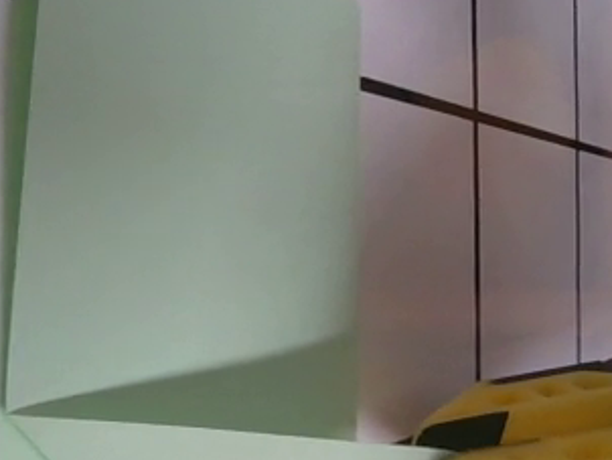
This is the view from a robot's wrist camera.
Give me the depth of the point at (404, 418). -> 227mm
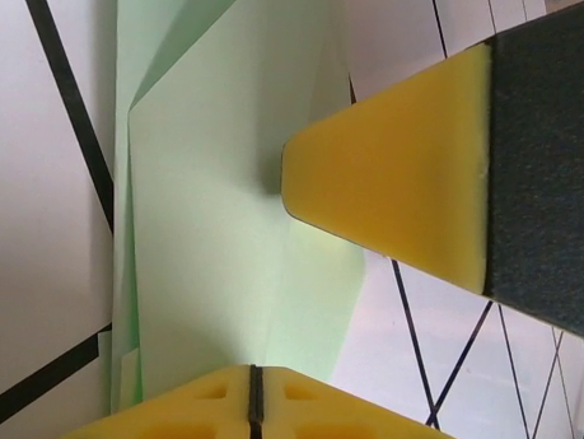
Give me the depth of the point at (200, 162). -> 110mm
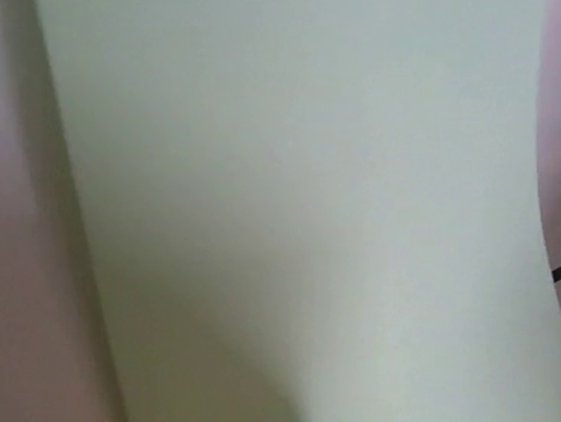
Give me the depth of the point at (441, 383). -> 128mm
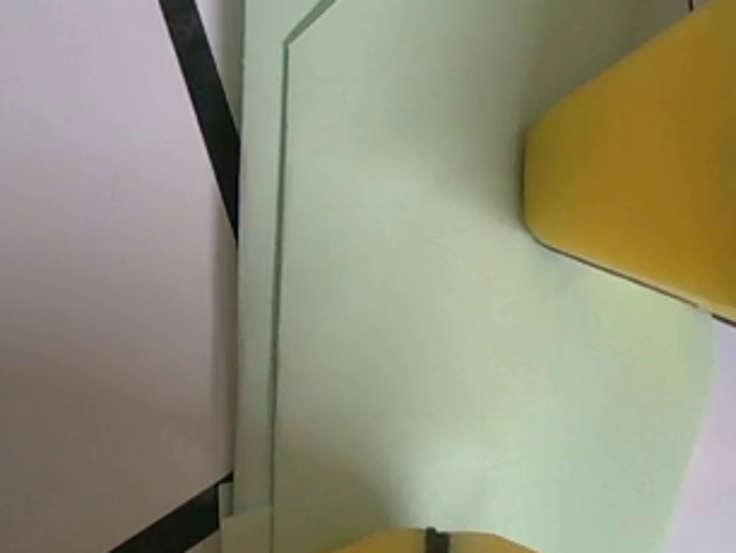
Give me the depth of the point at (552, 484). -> 124mm
